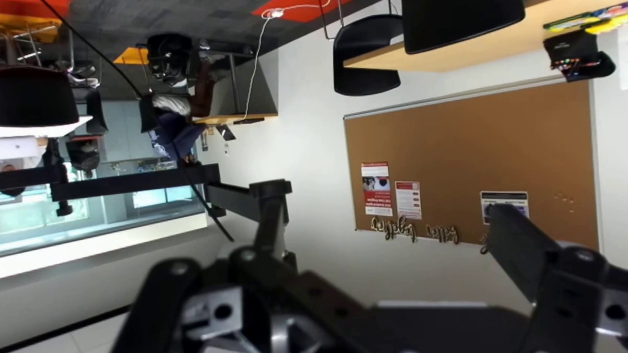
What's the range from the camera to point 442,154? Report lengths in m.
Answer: About 2.668 metres from the camera.
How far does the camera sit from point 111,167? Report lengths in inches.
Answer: Roughly 212.4 inches.
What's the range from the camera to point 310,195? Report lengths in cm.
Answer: That's 382.8 centimetres.
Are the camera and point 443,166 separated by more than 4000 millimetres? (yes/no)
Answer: No
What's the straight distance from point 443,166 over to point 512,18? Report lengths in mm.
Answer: Around 1562 millimetres.
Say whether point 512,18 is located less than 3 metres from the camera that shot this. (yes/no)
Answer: Yes
